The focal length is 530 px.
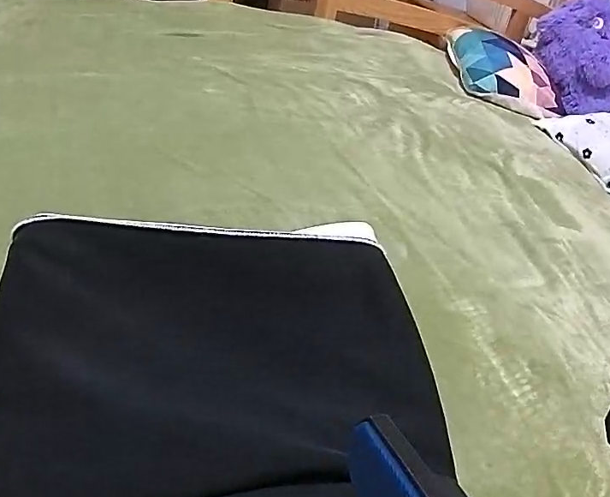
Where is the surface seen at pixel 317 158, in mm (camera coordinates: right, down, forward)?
(21, -126, 738)

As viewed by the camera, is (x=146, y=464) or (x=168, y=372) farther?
(x=168, y=372)

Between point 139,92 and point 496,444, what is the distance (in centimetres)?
67.0

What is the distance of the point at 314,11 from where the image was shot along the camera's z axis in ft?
4.132

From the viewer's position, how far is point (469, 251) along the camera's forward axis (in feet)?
2.207

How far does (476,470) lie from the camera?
419 millimetres

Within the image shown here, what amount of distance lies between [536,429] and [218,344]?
0.340 metres

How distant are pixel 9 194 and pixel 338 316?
1.216ft

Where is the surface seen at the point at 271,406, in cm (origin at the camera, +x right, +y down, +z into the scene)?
(-1.9, 10.4, 33.9)

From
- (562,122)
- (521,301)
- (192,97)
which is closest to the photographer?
(521,301)

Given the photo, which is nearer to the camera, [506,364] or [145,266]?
[145,266]

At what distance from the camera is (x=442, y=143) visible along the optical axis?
90.6 centimetres

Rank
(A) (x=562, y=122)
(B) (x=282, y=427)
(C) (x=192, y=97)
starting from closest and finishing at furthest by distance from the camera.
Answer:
1. (B) (x=282, y=427)
2. (C) (x=192, y=97)
3. (A) (x=562, y=122)

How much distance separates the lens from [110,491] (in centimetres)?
26.0

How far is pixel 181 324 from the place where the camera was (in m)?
0.369

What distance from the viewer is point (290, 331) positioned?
38.7cm

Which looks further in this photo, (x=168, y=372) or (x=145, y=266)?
(x=145, y=266)

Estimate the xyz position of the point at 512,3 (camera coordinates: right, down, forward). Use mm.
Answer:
(675, -718, 1390)

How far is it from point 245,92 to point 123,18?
0.356 m

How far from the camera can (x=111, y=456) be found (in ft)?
0.915

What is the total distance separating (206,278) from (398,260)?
283mm

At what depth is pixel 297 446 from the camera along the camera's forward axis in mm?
313

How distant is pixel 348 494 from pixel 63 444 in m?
0.181
